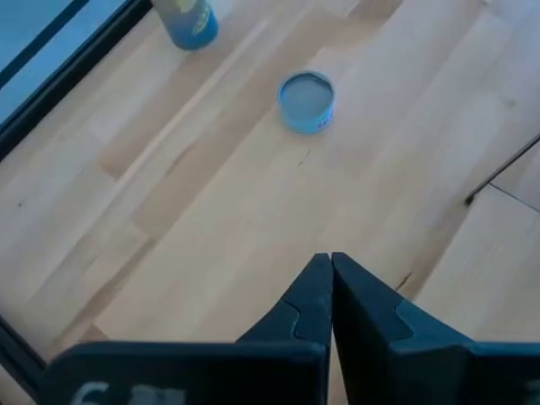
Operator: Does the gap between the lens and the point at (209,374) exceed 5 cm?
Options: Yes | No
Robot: No
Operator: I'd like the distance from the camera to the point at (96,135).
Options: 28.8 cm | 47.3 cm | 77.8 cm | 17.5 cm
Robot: 47.3 cm
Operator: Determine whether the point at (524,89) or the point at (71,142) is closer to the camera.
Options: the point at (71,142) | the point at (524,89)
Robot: the point at (524,89)
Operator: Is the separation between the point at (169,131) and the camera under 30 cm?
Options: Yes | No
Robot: No
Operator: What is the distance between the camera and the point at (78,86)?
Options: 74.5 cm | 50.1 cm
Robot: 50.1 cm
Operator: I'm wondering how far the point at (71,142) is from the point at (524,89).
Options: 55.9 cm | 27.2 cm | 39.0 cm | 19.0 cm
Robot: 55.9 cm
